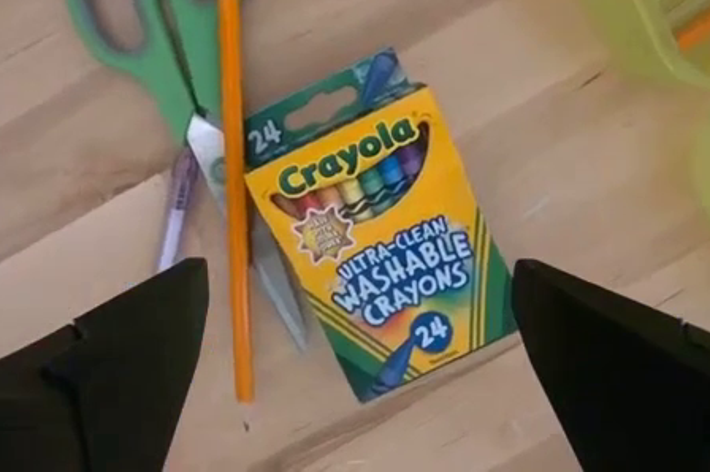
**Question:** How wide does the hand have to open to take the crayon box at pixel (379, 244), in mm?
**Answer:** 72

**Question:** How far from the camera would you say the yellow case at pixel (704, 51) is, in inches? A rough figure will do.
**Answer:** 8

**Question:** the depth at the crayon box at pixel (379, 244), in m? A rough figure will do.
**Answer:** 0.19

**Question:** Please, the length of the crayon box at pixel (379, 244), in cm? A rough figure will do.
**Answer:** 12

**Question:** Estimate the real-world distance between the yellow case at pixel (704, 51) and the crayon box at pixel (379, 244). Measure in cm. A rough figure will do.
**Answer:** 16

